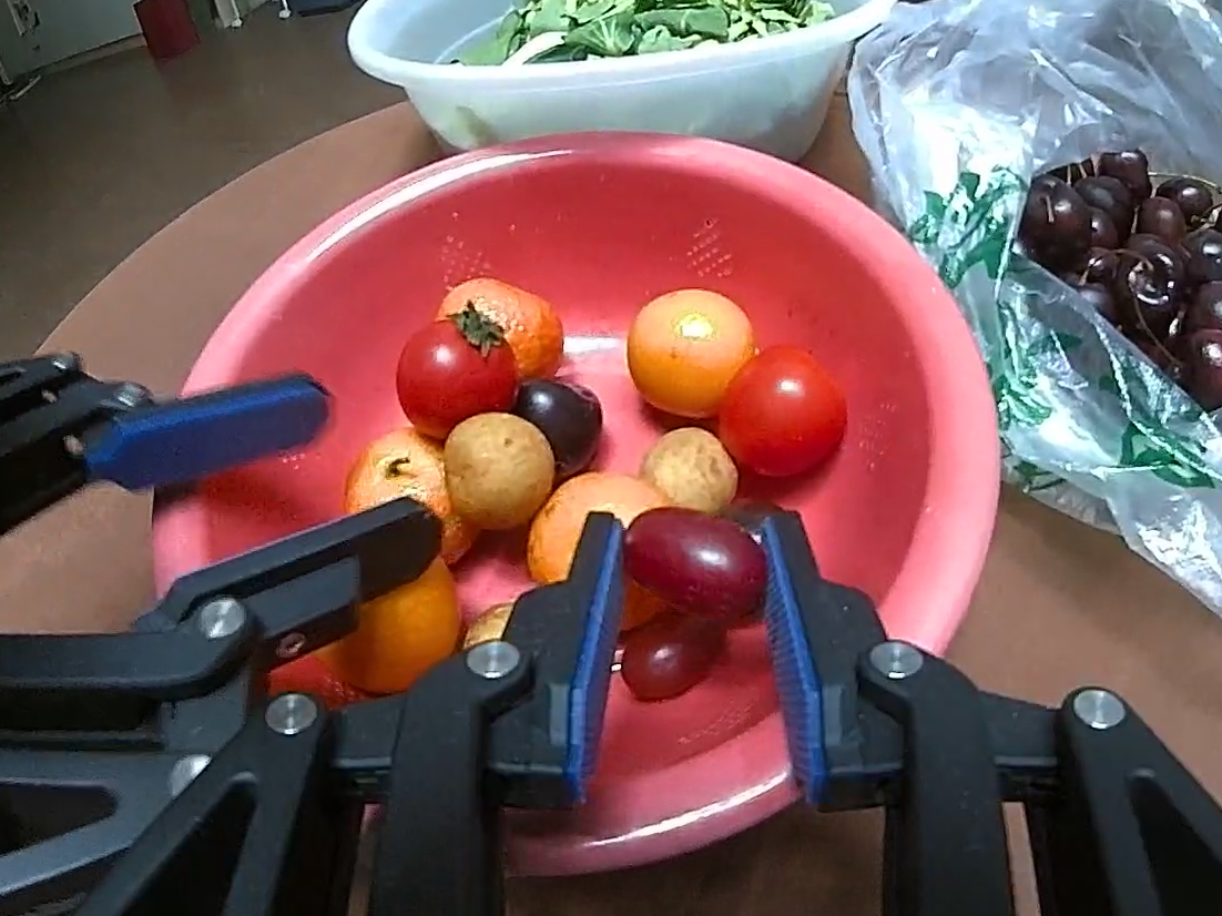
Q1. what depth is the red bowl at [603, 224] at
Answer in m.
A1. Looks like 0.211 meters.

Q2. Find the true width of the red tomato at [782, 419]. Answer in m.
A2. About 0.031 meters across.

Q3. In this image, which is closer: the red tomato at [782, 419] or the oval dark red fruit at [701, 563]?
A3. The oval dark red fruit, by the look of it.

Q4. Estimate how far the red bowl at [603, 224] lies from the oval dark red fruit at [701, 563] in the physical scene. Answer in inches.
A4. About 5.1 inches, straight-line.

